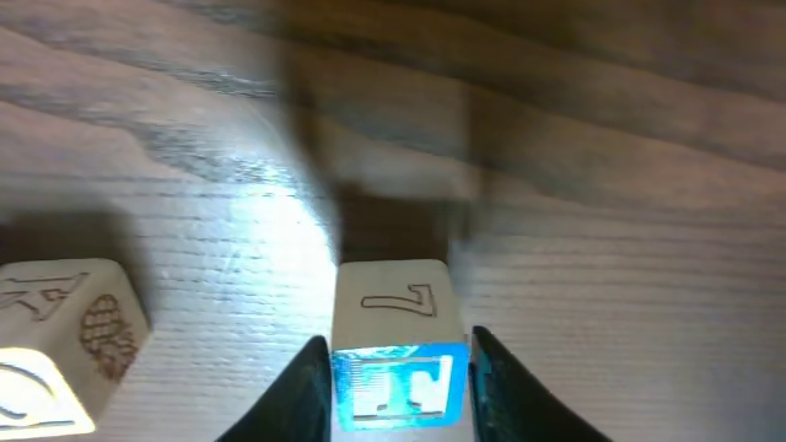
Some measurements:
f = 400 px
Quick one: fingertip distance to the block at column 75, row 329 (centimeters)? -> roughly 7.1 centimeters
